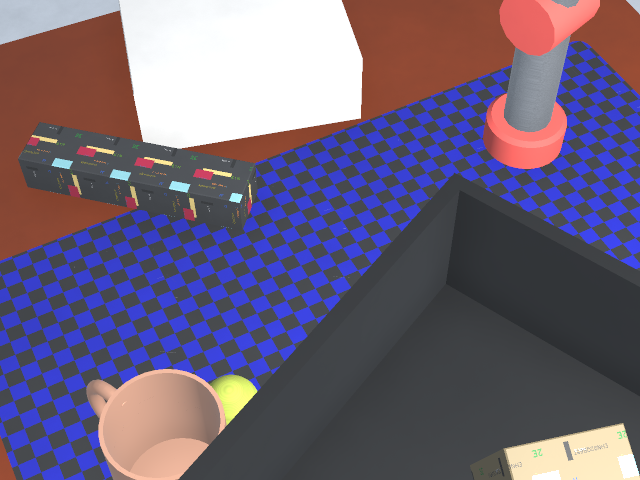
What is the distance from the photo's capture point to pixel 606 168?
934 millimetres

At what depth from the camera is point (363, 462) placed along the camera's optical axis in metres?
0.759

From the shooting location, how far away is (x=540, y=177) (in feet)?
3.044

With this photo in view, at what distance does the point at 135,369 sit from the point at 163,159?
0.187m

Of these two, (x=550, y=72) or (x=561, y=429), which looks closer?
(x=561, y=429)

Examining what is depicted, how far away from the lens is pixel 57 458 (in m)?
0.766

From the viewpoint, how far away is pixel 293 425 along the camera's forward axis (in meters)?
0.714

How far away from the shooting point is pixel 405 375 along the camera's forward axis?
31.61 inches

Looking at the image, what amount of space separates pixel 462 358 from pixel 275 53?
0.313 m

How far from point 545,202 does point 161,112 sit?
341mm

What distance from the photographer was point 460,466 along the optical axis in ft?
2.482

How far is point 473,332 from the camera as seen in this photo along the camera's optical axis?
2.710 ft

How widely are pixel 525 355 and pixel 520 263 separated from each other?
0.082 m

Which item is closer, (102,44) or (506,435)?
(506,435)

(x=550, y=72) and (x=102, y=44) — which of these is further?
(x=102, y=44)

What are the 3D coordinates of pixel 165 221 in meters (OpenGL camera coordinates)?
(-0.132, 0.016, -0.901)

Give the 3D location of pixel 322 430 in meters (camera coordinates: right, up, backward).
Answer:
(0.002, -0.140, -0.774)
